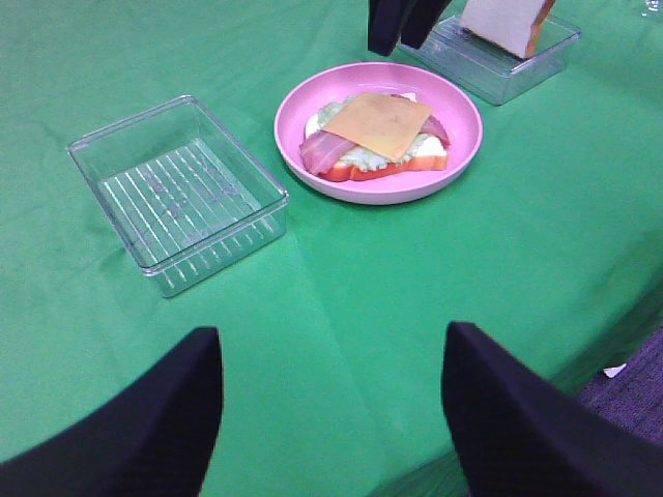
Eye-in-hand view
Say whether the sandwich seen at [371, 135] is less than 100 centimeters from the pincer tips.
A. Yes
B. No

A

